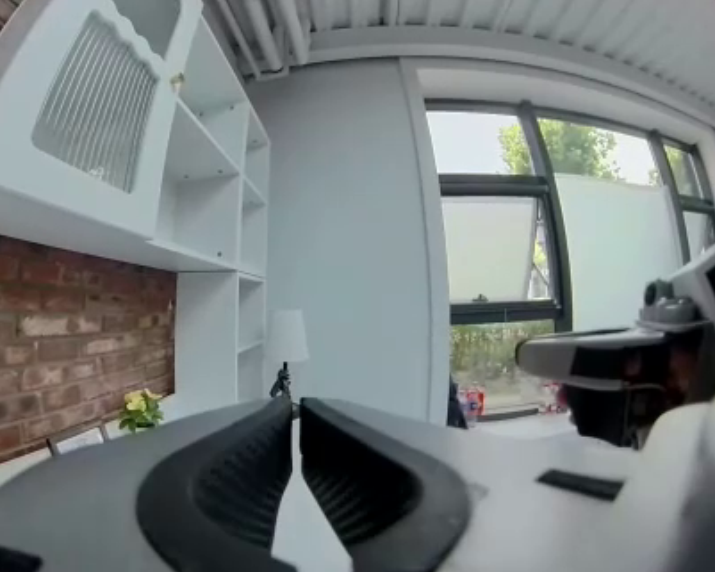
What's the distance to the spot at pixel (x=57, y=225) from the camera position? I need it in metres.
0.239

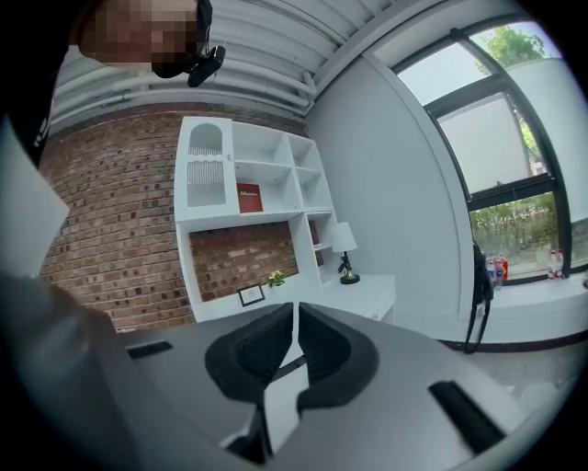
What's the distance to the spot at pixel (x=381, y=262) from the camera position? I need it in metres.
1.064

